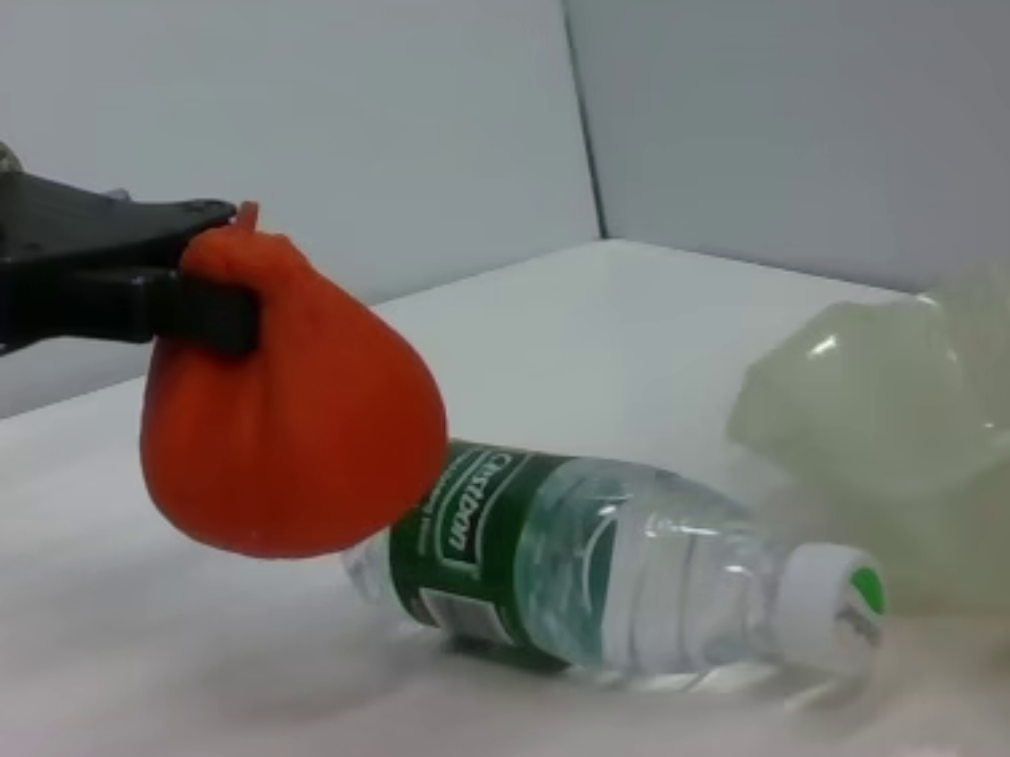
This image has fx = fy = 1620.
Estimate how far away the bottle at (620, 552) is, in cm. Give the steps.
Physical span ≈ 6.3 cm
Edges: (597, 679), (636, 465)
Span in the image = √((636 − 597)² + (679 − 465)²) = 218 px
Distance = focal length × physical span / span in the image = 1620 × 6.3 / 218 = 46.8 cm
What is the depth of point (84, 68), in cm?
93.3
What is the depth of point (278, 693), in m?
0.519
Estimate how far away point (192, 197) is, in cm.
96.4
